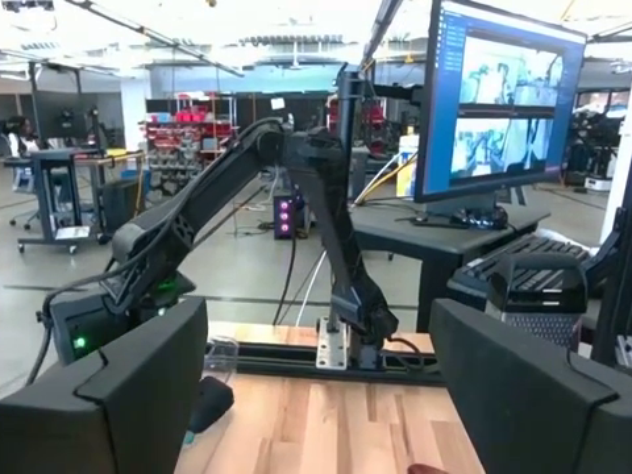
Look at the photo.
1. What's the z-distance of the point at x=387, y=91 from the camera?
Estimated at 116.1 cm.
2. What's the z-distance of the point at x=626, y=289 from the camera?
Estimated at 63.4 cm.
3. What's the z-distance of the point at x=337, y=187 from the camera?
Estimated at 59.0 cm.
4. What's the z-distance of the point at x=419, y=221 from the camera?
Estimated at 115.7 cm.
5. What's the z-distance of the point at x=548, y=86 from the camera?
Estimated at 119.5 cm.
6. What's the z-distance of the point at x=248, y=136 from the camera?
Estimated at 50.6 cm.
